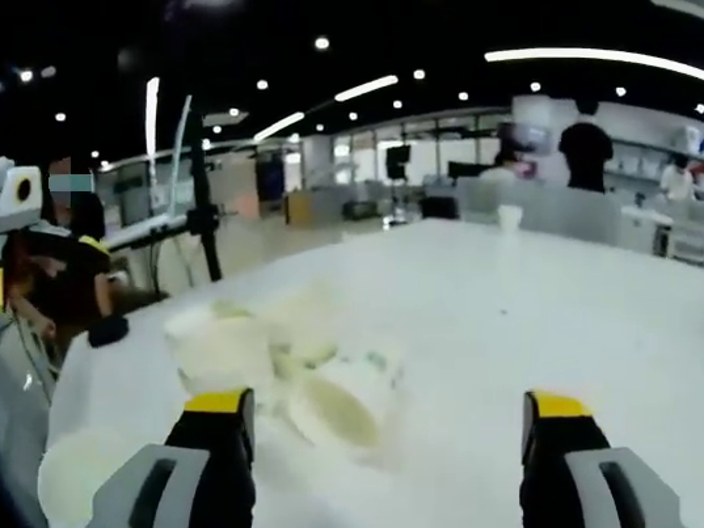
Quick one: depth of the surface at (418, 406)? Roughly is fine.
About 8 inches.
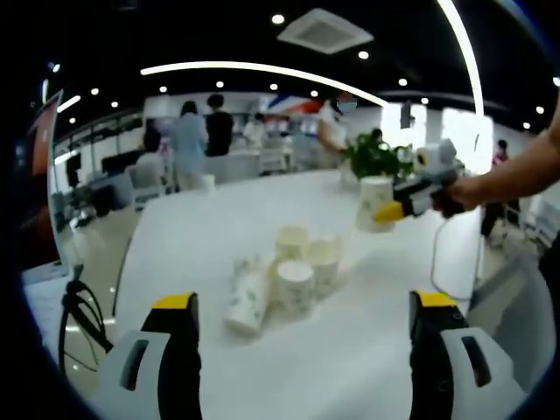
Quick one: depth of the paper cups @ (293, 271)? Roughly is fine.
About 11 inches.
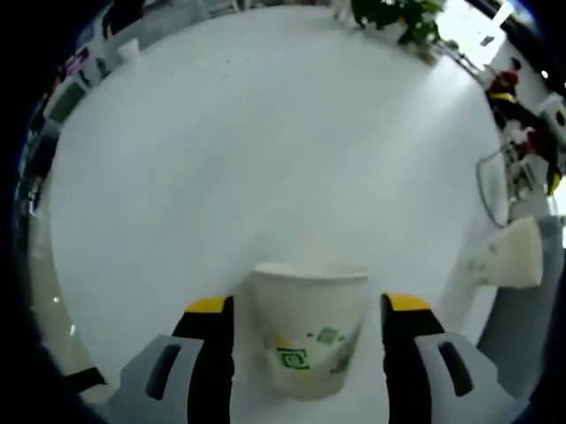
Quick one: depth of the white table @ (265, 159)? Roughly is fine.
About 7 inches.
